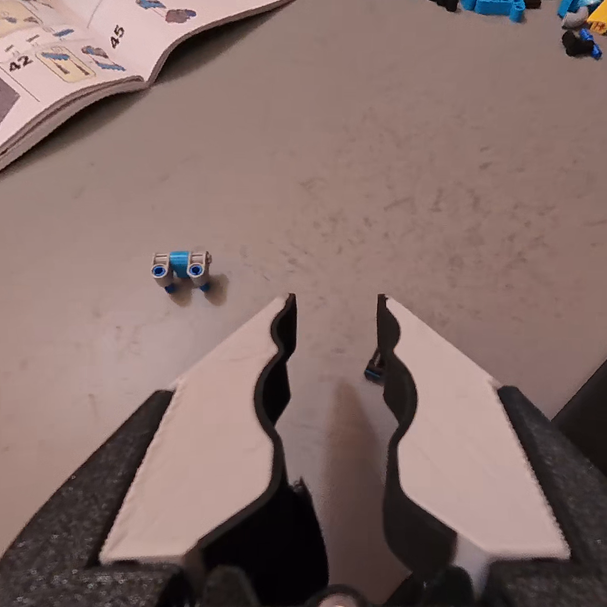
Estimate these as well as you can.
Is point (561, 199) in excess of 10 centimetres from the lens?

Yes

Between point (469, 338) and point (153, 515), which is further from where the shot was taken? Use a full sentence.

Of the two, point (153, 515) and point (469, 338), the farther is point (469, 338).

how far point (469, 338) from point (561, 199)
No need to be exact. Use a full sentence.

In the real scene, point (469, 338) and point (561, 199) are separated by 10 centimetres, point to point.

is the camera less than 30 centimetres away from point (405, 215)

Yes

What distance separates point (135, 497) from the camera? No need to be exact. Use a full sentence.

The camera is separated from point (135, 497) by 7 centimetres.

